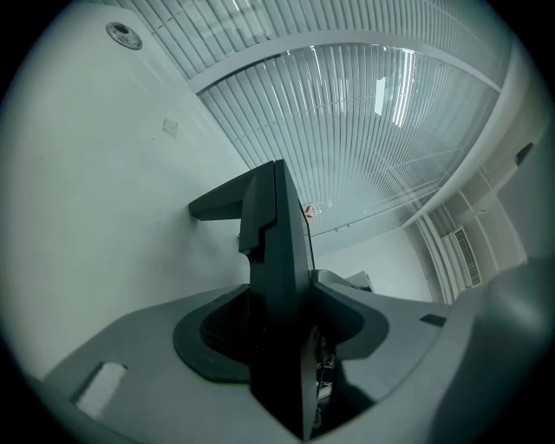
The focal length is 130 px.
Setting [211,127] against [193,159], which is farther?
[211,127]

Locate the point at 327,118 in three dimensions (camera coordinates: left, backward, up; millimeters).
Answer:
(-142, -309, 300)

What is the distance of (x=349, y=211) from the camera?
0.826 metres

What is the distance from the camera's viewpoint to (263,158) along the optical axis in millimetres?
398

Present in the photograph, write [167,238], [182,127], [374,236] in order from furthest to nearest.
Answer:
1. [374,236]
2. [182,127]
3. [167,238]

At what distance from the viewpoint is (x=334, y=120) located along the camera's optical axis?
315mm

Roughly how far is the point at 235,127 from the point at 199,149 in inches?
6.82

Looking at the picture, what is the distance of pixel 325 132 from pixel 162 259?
0.475m

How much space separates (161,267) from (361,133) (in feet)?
1.901

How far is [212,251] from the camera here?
0.159 meters

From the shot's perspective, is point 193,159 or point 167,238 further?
point 193,159

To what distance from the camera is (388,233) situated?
1.722 meters

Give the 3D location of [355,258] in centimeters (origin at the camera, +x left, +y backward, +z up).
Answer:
(-113.5, -171.8, -55.1)

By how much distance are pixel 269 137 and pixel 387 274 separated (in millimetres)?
2334

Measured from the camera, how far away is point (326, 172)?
0.498 m

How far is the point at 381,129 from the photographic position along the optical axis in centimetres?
34.0

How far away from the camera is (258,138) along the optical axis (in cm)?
33.6
